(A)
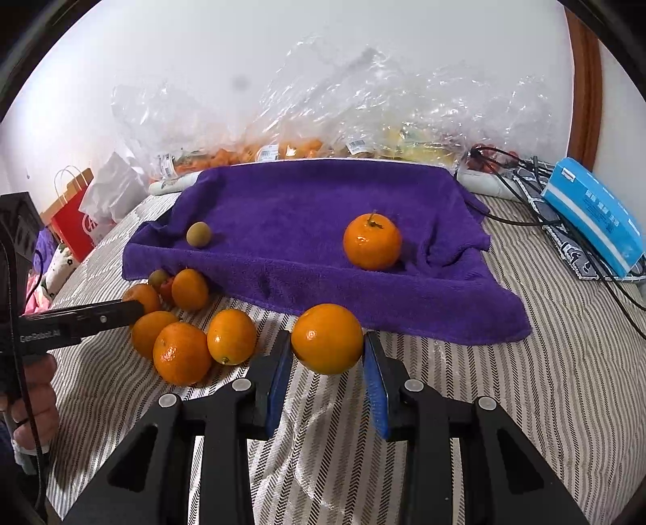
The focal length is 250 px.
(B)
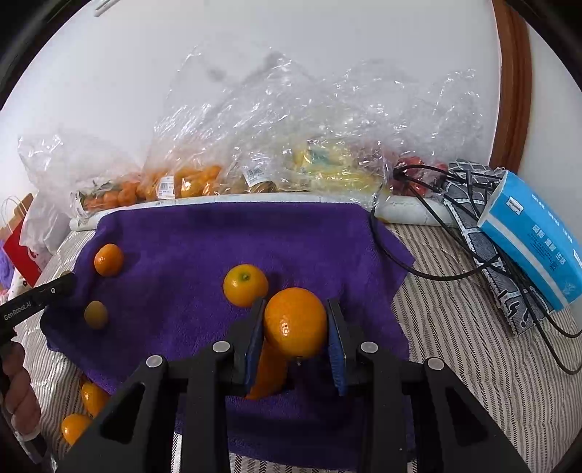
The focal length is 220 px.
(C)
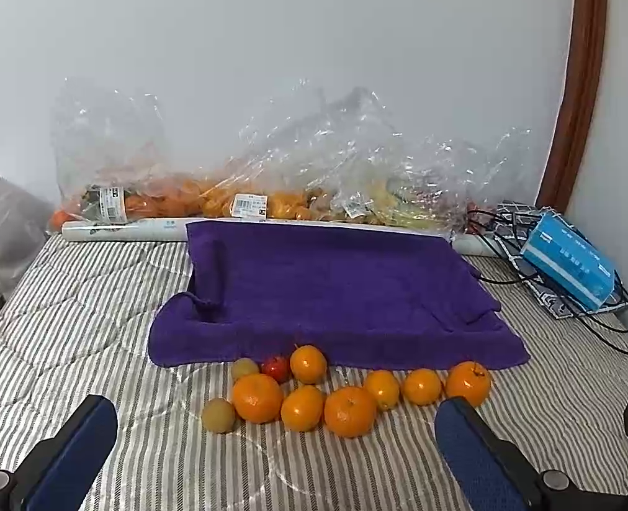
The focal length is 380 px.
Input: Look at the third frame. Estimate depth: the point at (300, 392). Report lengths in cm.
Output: about 28.8 centimetres
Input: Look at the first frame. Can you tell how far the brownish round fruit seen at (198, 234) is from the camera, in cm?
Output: about 22.9 centimetres
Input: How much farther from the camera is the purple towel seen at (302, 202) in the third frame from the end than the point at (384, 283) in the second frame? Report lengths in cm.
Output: 14.3 centimetres
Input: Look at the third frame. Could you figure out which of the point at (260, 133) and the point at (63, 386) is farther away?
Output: the point at (260, 133)
